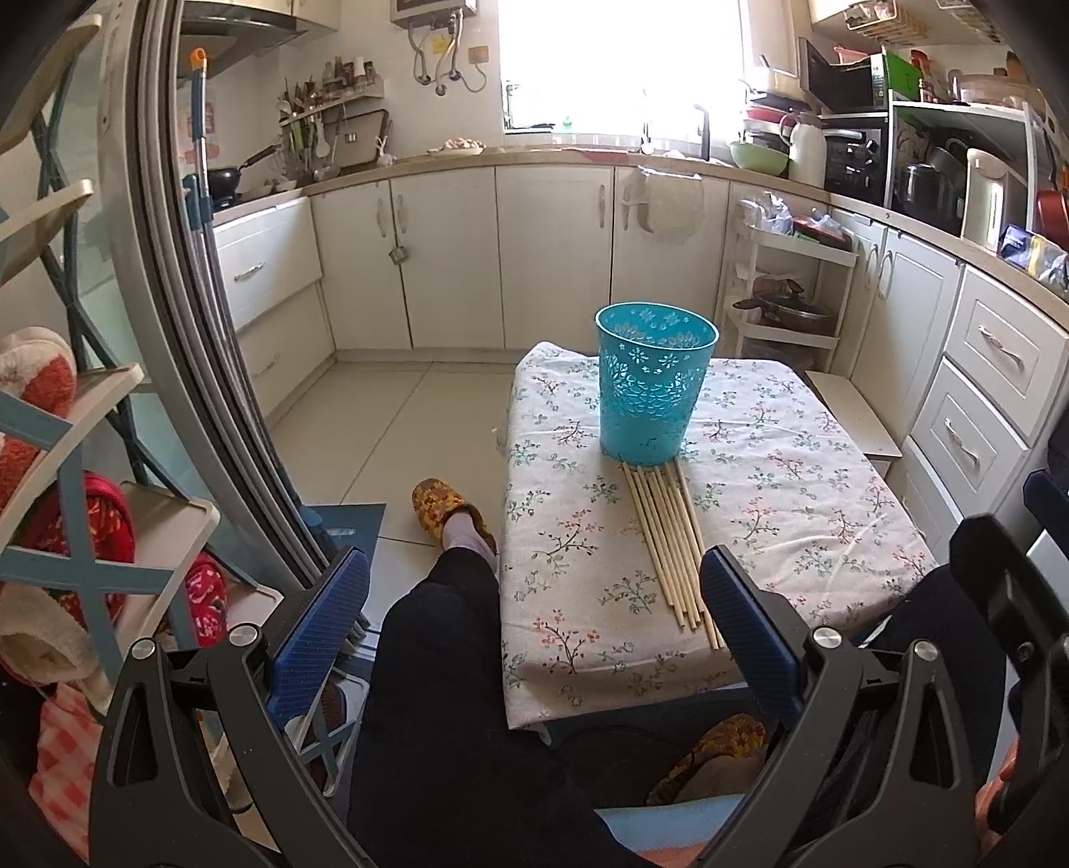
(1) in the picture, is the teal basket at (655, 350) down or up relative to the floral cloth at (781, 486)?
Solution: up
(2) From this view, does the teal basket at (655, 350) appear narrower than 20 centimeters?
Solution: yes
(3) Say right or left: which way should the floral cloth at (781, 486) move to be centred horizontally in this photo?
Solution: left
